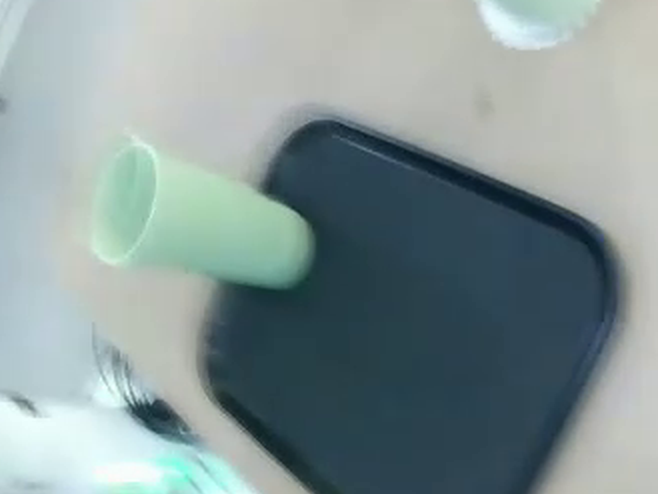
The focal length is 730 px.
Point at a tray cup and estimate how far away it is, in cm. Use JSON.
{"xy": [191, 223], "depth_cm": 47.3}
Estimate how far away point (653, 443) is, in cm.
40.4
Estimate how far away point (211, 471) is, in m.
0.86
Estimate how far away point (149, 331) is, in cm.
70.4
